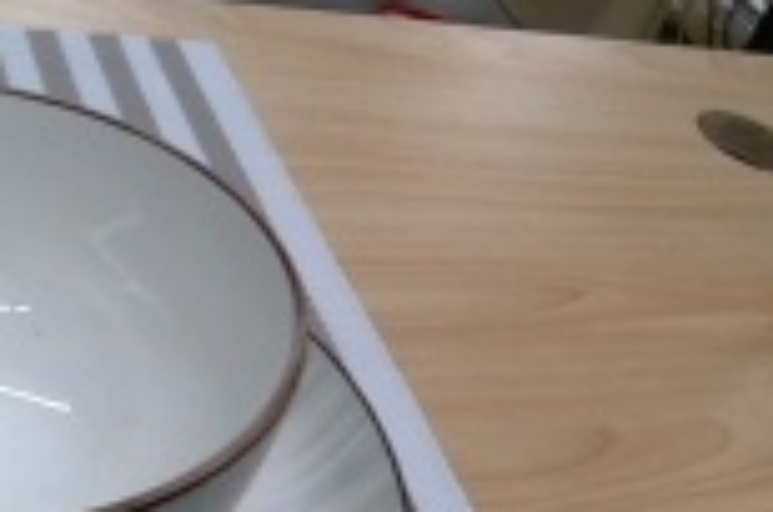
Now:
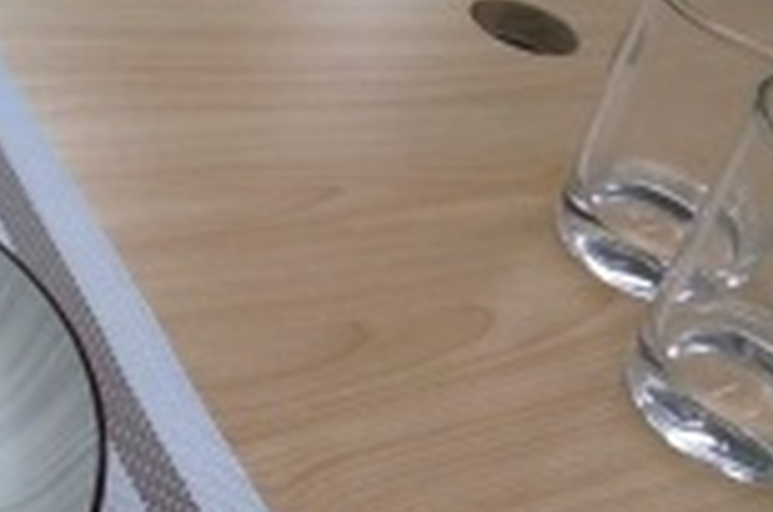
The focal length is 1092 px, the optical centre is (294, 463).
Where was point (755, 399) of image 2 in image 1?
out of view
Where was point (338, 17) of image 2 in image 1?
[573, 120]
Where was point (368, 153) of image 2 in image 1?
[607, 258]
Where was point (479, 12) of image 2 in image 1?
[704, 124]
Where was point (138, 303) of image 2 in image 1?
[401, 388]
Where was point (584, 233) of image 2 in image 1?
out of view
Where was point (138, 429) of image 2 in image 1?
out of view
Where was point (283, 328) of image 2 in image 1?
[534, 426]
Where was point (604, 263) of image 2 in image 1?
out of view
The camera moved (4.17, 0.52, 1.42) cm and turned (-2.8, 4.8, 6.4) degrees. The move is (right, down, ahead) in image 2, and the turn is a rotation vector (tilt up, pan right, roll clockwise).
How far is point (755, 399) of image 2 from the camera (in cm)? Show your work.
Match in image 1: out of view, so can't triangulate
Estimated depth ≈ 27.6 cm
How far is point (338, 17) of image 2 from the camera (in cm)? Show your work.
Match in image 1: (573, 120)
Lens distortion: small
Corrected for the turn = (573, 120) rotated by (2.8, -4.8, -6.4) degrees = (439, 43)
Parallax in x = 439 − 338 = 101 px
Pixels from centre = 439 − 294 = 145 px
Depth = (focal length × move right − pixels from centre × move ahead) / parallax = (1092 × 4.17 − 145 × 1.42) / 101 = (4553.64 − 205.9) / 101 = 4347.74 / 101 = 43.0 cm
